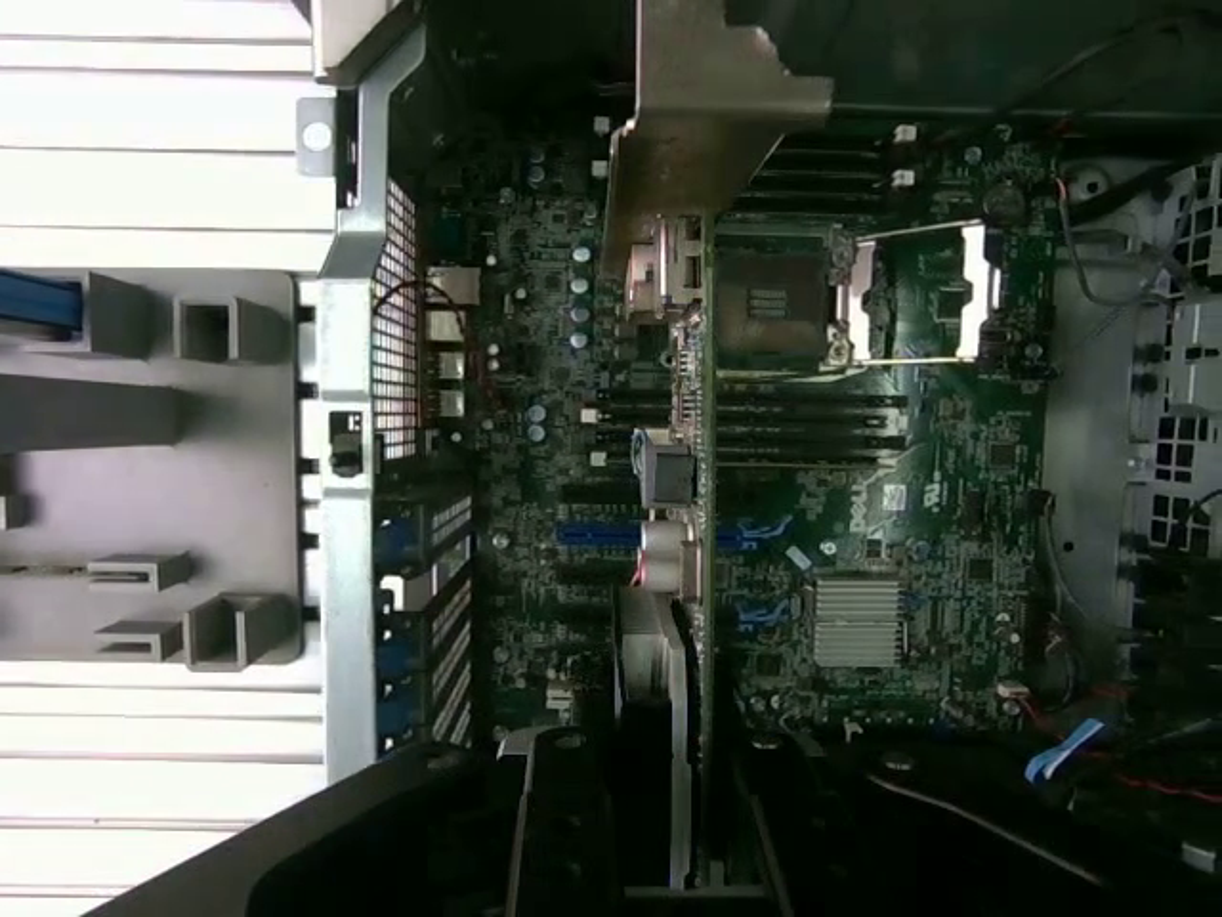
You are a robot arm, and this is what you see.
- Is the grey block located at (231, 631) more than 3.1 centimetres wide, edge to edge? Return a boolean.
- True
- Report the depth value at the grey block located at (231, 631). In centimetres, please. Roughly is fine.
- The depth of the grey block located at (231, 631) is 38 centimetres.
